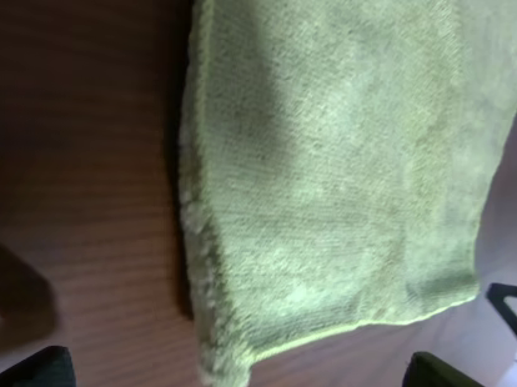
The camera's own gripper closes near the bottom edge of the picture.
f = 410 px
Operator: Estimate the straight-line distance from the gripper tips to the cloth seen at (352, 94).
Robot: 11.0 centimetres
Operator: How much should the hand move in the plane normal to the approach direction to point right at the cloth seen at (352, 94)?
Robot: 4.5 centimetres right, 5.0 centimetres up
